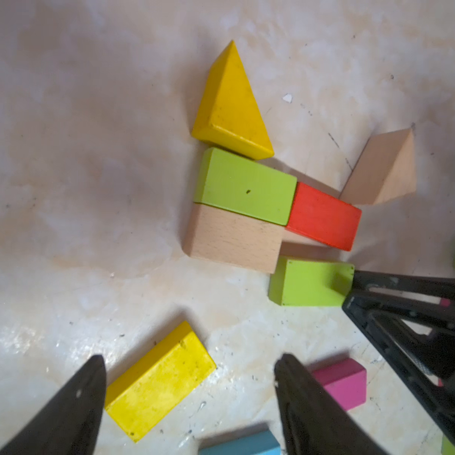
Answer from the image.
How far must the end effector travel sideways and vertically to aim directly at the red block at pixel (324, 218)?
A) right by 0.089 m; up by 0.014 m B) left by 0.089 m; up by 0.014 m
A)
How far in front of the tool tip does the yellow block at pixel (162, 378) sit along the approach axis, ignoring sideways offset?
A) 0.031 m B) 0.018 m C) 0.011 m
A)
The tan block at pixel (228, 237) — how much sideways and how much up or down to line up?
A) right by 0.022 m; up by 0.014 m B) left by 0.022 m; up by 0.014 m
A)
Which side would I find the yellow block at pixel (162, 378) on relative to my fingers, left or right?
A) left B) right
A)
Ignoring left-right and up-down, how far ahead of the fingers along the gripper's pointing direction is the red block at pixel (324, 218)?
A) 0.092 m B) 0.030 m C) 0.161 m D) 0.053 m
A)
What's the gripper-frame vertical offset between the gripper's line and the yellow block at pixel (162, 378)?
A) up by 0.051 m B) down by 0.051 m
B)
